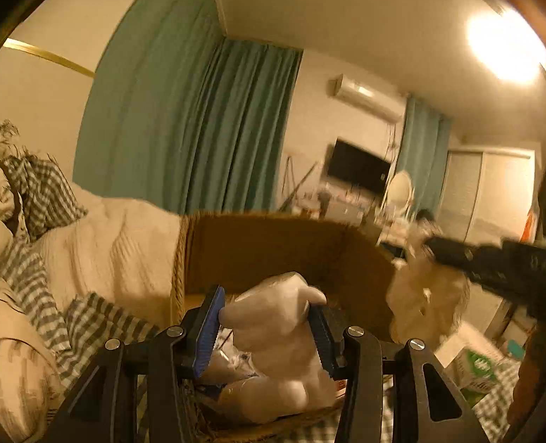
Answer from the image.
Compare the point at <106, 284> with the point at <337, 79>: which one is closer to the camera?
point at <106, 284>
The point at <214, 137> — depth in meters? Number only.
2.01
Which one is less deep in the scene, the point at <211, 133> or the point at <328, 250>?
point at <328, 250>
What is the Euclidean distance between the point at <211, 133> and the point at <337, 79> in meters? Number only.
1.52
Checking: how far is the point at <309, 173> from my camera right now in meters? Number only.
2.14
